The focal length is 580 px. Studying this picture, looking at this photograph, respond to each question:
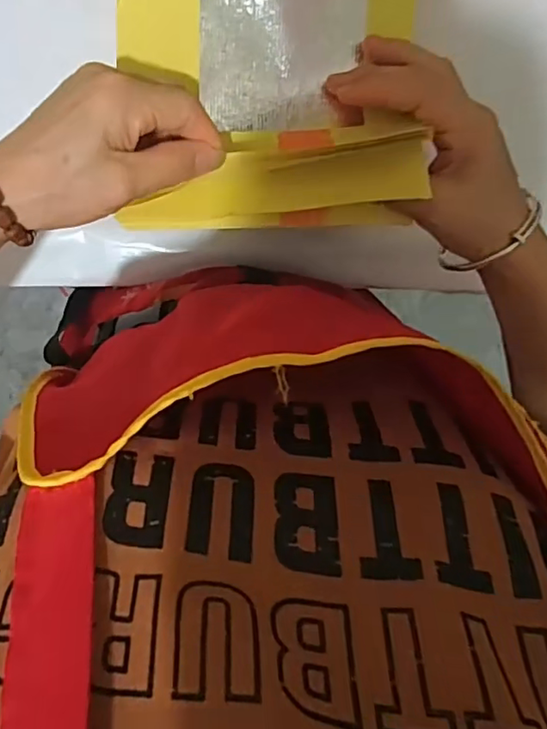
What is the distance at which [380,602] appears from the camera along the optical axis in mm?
185

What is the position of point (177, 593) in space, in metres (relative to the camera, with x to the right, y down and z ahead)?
(-0.029, 0.064, 0.174)

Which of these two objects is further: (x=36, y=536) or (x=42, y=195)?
(x=42, y=195)

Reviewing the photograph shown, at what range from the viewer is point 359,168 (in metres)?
0.301

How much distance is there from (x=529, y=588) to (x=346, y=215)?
0.647 ft

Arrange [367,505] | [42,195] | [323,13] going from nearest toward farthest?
[367,505] → [42,195] → [323,13]

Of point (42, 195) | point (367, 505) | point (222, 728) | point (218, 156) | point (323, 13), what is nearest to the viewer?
point (222, 728)

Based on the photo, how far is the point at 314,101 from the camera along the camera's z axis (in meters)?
0.307

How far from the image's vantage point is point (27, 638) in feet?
0.530

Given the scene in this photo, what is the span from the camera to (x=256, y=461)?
0.690 feet

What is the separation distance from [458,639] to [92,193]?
0.664 feet

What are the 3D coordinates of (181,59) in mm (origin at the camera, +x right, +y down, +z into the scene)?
(-51, -169, 299)

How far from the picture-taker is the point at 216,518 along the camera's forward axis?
0.631 ft

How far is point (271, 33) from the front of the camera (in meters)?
0.296

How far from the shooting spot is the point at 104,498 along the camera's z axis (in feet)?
0.621

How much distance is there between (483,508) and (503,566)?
18 millimetres

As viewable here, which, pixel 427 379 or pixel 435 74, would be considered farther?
pixel 435 74

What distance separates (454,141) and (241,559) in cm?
22.1

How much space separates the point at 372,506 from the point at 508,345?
0.659ft

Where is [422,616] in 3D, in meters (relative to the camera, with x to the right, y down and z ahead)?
(0.039, 0.069, 0.183)

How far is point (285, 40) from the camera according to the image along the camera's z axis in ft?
0.983

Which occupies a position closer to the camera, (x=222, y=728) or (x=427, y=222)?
(x=222, y=728)

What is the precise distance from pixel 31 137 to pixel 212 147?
84 millimetres
